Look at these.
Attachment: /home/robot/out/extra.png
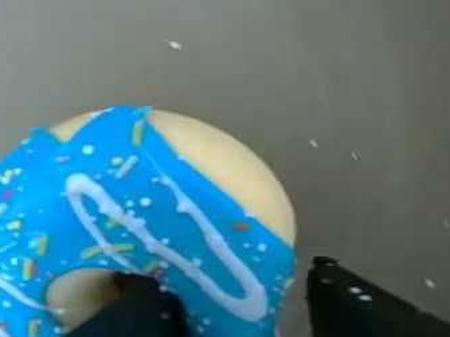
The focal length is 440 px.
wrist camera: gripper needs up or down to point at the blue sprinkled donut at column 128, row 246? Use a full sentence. In the wrist camera frame, the gripper points at the blue sprinkled donut at column 128, row 246 by going up.
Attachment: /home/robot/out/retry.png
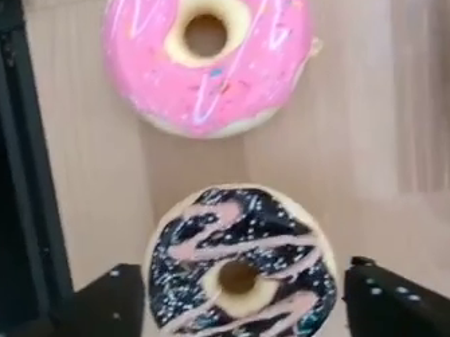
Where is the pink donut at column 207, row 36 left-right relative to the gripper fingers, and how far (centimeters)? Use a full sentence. Measured sideways from the fingers, the position of the pink donut at column 207, row 36 is 0.8 cm left.
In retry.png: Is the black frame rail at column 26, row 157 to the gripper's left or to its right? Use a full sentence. Relative to my fingers, the black frame rail at column 26, row 157 is on my left.
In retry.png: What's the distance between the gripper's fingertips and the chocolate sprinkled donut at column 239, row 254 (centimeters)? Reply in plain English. Distance from the fingertips to the chocolate sprinkled donut at column 239, row 254: 6.5 cm.
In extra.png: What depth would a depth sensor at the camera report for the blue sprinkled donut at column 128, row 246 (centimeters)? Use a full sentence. Looking through the camera, the blue sprinkled donut at column 128, row 246 is about 8.2 cm away.
